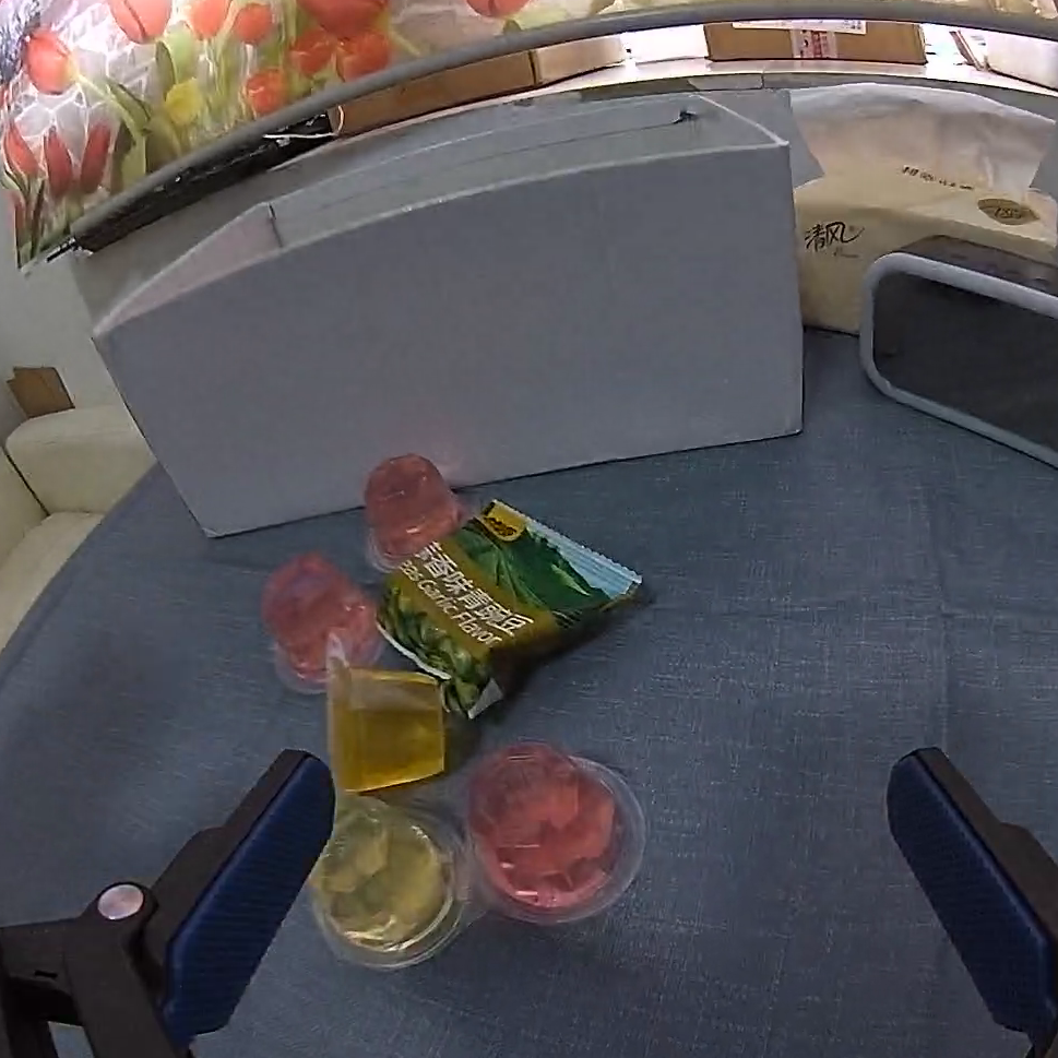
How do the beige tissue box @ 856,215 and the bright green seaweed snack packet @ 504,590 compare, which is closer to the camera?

The bright green seaweed snack packet is the nearer one.

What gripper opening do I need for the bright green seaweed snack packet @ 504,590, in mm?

It measures about 63 mm.

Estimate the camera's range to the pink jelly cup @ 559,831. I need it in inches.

I'd estimate 6.0 in.

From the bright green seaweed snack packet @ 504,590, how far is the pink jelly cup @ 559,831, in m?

Looks like 0.079 m.

